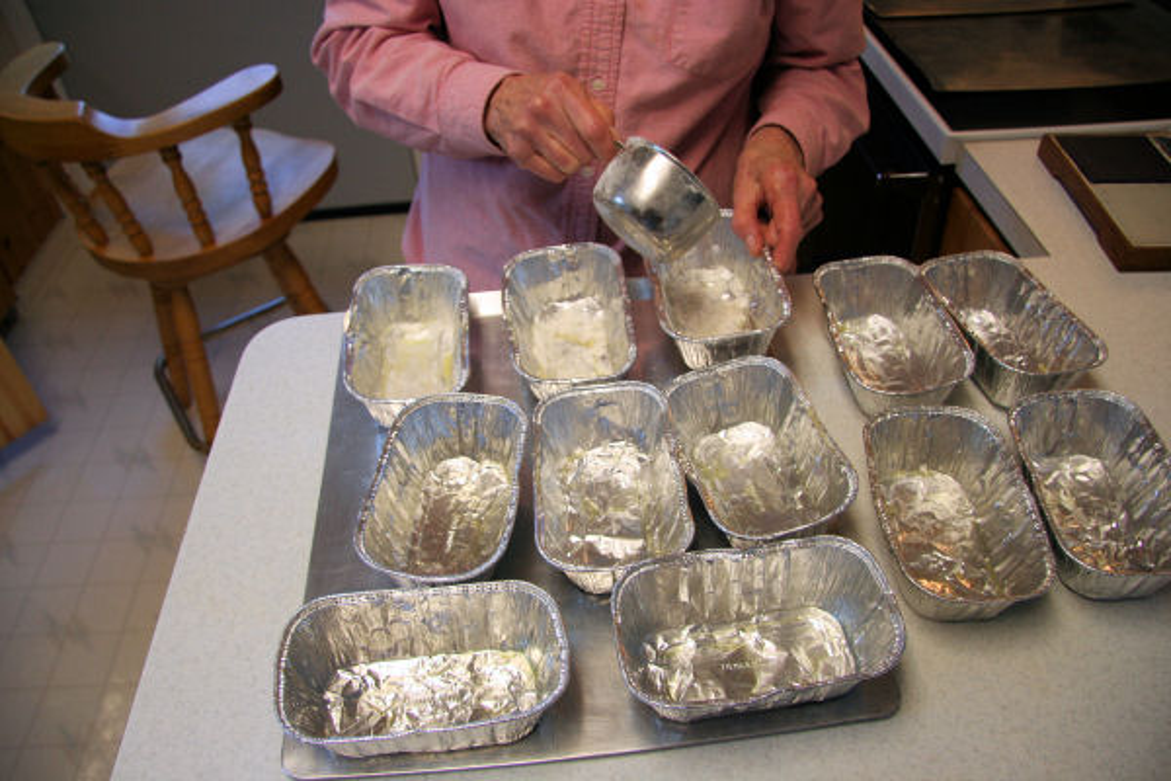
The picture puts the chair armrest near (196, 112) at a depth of 1.38 m.
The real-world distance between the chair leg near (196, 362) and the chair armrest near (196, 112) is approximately 0.43 m.
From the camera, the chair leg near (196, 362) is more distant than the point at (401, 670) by 0.77 m.
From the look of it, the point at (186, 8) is 2.01 m from the camera.
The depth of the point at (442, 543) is 0.94 m.
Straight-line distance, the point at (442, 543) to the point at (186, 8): 1.56 m.
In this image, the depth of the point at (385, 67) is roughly 1.02 m.
